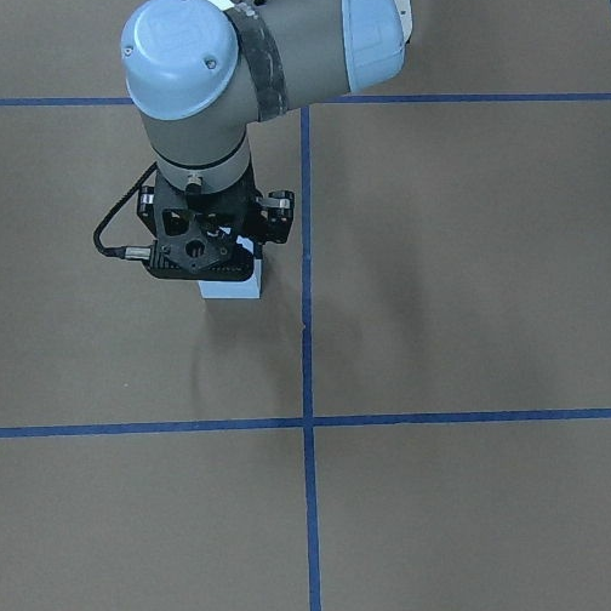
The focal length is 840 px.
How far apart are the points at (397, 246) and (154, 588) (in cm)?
42.7
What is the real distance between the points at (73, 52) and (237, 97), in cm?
54.0
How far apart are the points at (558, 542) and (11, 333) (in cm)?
58.5
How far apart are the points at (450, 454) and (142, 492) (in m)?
0.300
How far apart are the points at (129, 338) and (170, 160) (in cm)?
29.3
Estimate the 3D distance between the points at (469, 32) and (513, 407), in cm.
50.0
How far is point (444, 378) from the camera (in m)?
0.858
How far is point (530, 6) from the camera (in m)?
1.077
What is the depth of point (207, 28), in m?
0.544
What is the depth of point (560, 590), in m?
0.779
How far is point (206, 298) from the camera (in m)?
0.882
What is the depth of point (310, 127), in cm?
98.1
